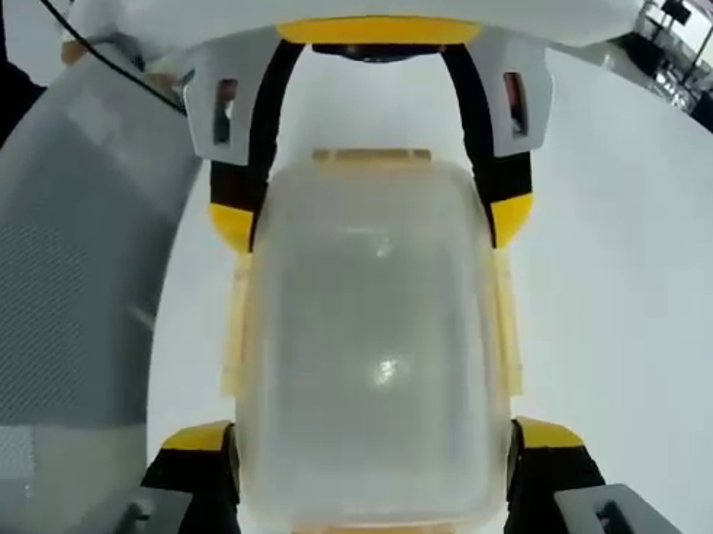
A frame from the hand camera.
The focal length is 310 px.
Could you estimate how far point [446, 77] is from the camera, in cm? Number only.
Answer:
30.2
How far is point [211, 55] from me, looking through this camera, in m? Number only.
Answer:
0.072
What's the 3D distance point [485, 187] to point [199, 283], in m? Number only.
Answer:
0.196
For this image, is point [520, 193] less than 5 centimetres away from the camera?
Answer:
No
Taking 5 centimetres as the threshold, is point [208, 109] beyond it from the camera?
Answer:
Yes
